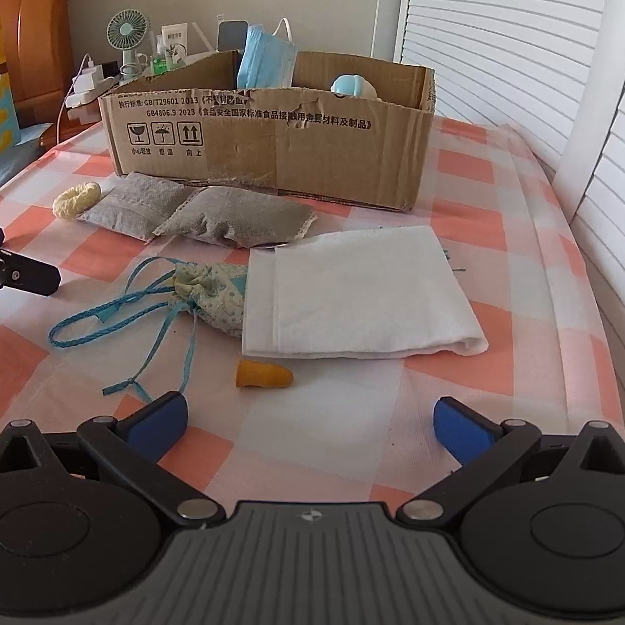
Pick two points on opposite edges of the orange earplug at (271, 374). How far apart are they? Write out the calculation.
Physical span ~ 2.4 cm
Edges: (235, 373), (293, 375)
Span in pixels = sqrt((293 - 235)**2 + (375 - 373)**2) = 58 px
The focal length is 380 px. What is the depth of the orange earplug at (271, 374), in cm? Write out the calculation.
Depth = focal length * physical span / span in pixels = 380 * 2.4 / 58 = 15.7 cm
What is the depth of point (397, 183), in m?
0.238
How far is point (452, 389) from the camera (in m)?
0.157
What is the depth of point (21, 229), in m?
0.244
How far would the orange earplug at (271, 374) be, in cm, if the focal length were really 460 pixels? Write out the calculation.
Depth = focal length * physical span / span in pixels = 460 * 2.4 / 58 = 19.0 cm
